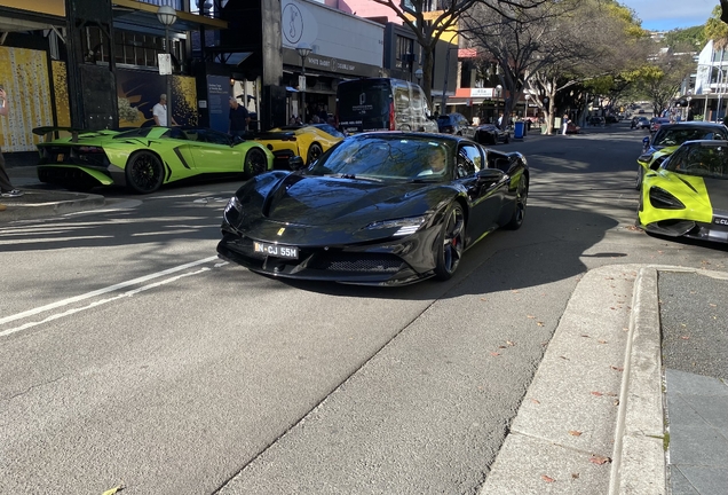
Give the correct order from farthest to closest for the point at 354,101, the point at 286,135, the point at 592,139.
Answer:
the point at 592,139
the point at 354,101
the point at 286,135

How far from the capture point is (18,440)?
269 cm

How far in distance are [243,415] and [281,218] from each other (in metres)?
2.20

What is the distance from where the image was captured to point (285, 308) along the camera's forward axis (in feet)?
15.0

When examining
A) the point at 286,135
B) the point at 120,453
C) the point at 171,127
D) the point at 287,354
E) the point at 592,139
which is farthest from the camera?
the point at 592,139

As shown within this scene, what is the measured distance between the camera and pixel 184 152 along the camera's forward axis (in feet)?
37.1

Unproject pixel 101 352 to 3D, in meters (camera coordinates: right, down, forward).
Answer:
(-1.66, 0.66, 3.68)

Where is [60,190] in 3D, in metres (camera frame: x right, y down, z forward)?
(-5.62, -1.05, 10.77)

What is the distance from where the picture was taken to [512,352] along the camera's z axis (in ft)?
13.0

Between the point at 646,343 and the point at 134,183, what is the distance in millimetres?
8914

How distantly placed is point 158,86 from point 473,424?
62.3 feet

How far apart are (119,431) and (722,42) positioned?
190ft

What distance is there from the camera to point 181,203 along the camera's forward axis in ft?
32.1

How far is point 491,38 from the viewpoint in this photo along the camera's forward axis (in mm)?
37344

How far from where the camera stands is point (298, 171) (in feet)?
20.7

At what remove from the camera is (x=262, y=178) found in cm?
593

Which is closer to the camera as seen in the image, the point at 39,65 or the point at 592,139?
the point at 39,65

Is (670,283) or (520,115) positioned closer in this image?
(670,283)

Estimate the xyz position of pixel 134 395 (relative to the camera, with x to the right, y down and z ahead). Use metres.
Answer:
(-1.24, 0.80, 3.15)

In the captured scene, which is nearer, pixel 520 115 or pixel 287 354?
pixel 287 354

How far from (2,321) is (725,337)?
16.9ft

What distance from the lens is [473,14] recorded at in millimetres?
36219

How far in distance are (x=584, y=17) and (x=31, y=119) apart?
34.4 metres
